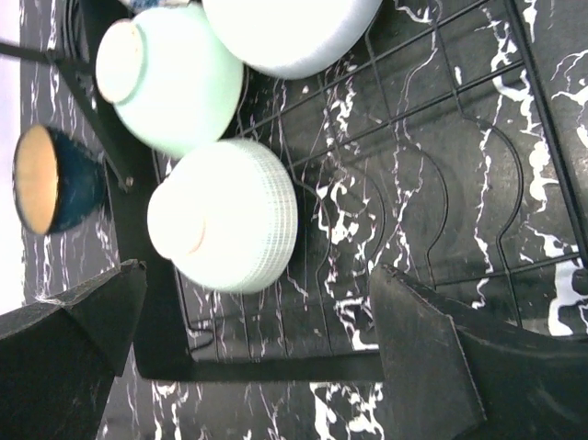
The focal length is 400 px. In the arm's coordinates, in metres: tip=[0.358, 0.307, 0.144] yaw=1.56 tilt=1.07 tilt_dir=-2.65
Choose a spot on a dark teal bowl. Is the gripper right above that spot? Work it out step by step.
Dark teal bowl: pixel (58, 171)
Going straight down, the gripper lands at: (395, 251)
Gap right in the image: about -0.309 m
Gap up in the image: about 0.071 m
Image right, in the arm's axes = (cos(yaw), sin(yaw)) = (cos(1.56), sin(1.56)) = (0.011, 1.000)
Image up, in the arm's axes = (-sin(yaw), cos(yaw)) = (-1.000, 0.011)
Move = gap right * image right + gap up * image up = -0.309 * (0.011, 1.000) + 0.071 * (-1.000, 0.011) = (-0.074, -0.308) m
Goal = tip + move = (0.358, 0.307) + (-0.074, -0.308) = (0.284, -0.001) m
Length of the move = sqrt((-0.074)^2 + (-0.308)^2) = 0.317 m
Lined up (within 0.02 m)? 0.317 >= 0.02, so no
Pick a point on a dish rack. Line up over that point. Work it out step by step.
Dish rack: pixel (197, 341)
Going straight down, the gripper lands at: (395, 251)
Gap right in the image: about -0.190 m
Gap up in the image: about -0.090 m
Image right, in the arm's axes = (cos(yaw), sin(yaw)) = (cos(1.56), sin(1.56)) = (0.011, 1.000)
Image up, in the arm's axes = (-sin(yaw), cos(yaw)) = (-1.000, 0.011)
Move = gap right * image right + gap up * image up = -0.190 * (0.011, 1.000) + (-0.090) * (-1.000, 0.011) = (0.088, -0.191) m
Goal = tip + move = (0.358, 0.307) + (0.088, -0.191) = (0.446, 0.116) m
Length of the move = sqrt(0.088^2 + (-0.191)^2) = 0.210 m
Already lined up (within 0.02 m)? 0.210 >= 0.02, so no
